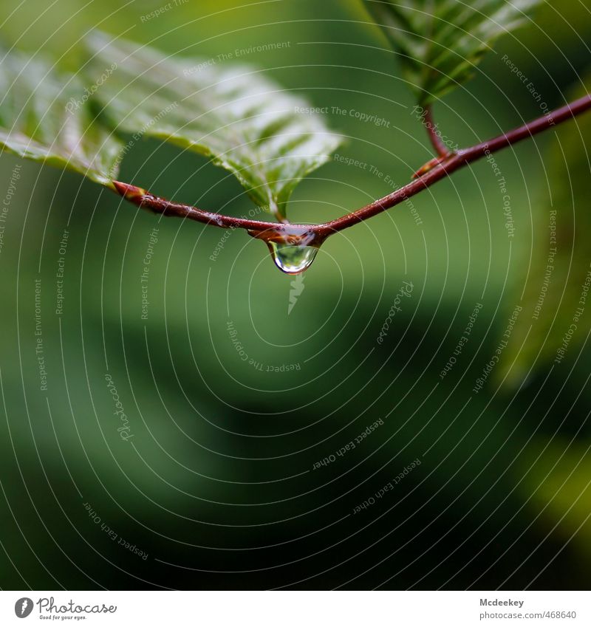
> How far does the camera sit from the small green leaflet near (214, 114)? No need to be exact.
Measured from the camera, the small green leaflet near (214, 114) is 93 millimetres away.
